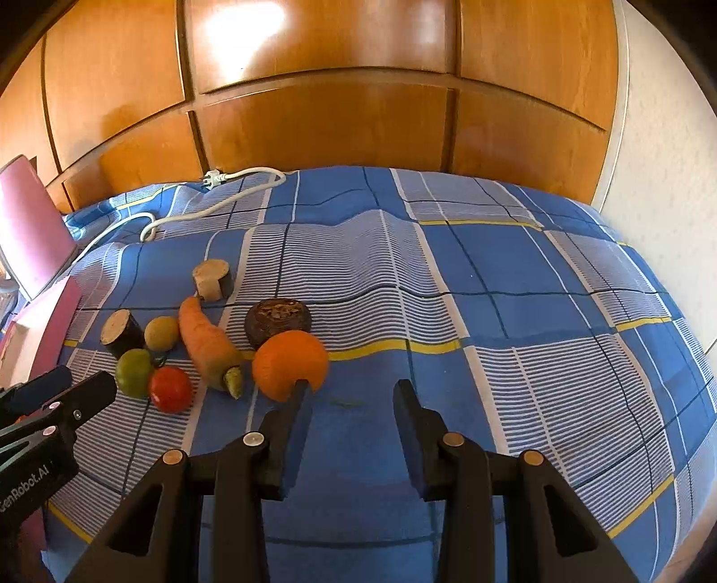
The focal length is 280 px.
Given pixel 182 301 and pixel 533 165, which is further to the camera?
pixel 533 165

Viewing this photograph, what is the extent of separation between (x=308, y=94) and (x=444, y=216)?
0.858 feet

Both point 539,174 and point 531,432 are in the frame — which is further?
point 539,174

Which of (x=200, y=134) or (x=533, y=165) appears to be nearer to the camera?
(x=200, y=134)

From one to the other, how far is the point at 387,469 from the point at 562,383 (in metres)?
0.131

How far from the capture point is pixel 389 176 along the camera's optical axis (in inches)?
13.28

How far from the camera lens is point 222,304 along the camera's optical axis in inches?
8.05

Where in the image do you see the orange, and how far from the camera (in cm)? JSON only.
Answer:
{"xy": [290, 364], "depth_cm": 13.1}

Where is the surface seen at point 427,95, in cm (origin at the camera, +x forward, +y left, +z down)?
(30.0, -11.1, -32.0)

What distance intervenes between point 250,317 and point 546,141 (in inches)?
21.30

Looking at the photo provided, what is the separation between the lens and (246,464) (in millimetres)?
65

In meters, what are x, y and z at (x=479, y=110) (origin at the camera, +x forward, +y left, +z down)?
(0.310, -0.198, -0.316)

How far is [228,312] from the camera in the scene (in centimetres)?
19.8

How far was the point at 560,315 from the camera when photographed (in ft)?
0.604

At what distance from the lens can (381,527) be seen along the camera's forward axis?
97mm

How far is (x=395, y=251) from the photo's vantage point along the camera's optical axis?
0.224m

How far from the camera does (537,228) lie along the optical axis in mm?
271

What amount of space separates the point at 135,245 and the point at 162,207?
5.77 inches
